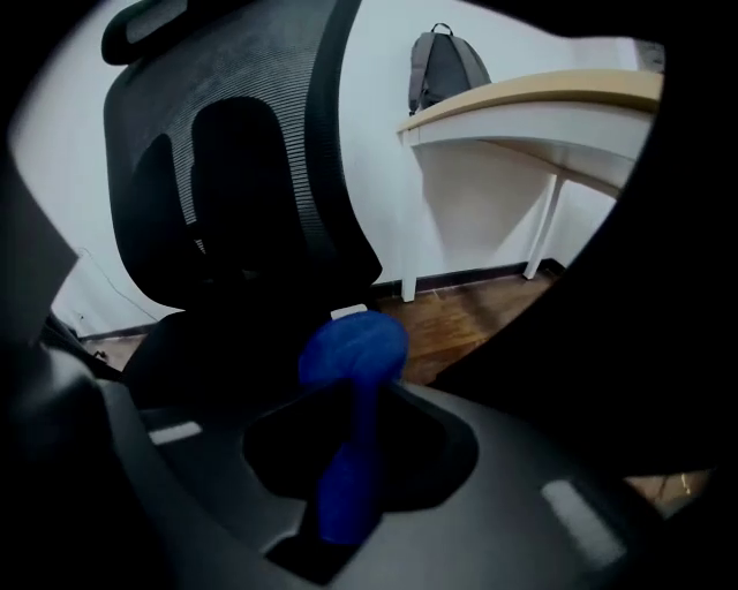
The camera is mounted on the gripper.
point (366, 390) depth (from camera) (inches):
3.7
